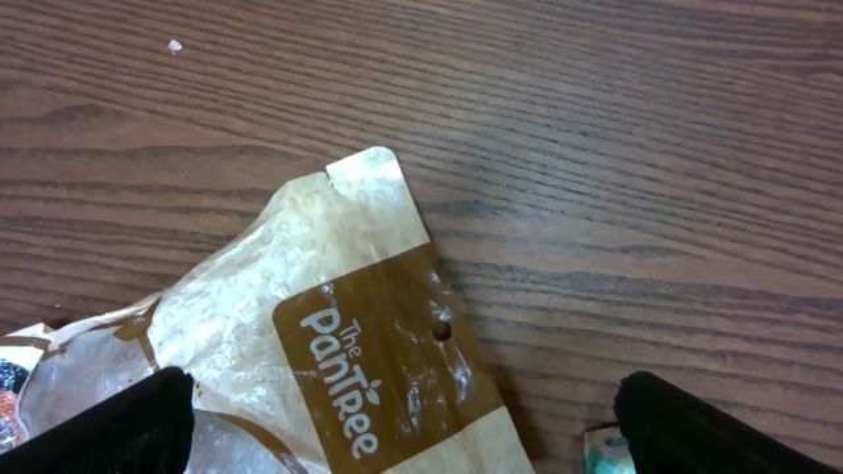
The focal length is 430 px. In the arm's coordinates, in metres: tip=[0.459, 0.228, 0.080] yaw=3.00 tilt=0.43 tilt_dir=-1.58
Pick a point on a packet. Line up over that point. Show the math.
Packet: pixel (311, 327)
Spot straight below the gripper: (429, 327)
Error right in the image ~ -0.042 m
Error up in the image ~ 0.002 m
Image right, in the arm's axes = (cos(yaw), sin(yaw)) = (cos(3.00), sin(3.00)) = (-0.990, 0.141)
Image up, in the arm's axes = (-sin(yaw), cos(yaw)) = (-0.141, -0.990)
Move = error right * image right + error up * image up = -0.042 * (-0.990, 0.141) + 0.002 * (-0.141, -0.990) = (0.041, -0.008) m
Goal = tip + move = (0.459, 0.228) + (0.041, -0.008) = (0.500, 0.220) m
Distance to move = sqrt(0.041**2 + (-0.008)**2) = 0.042 m
Lined up before the move (within 0.02 m)? 0.042 >= 0.02, so no
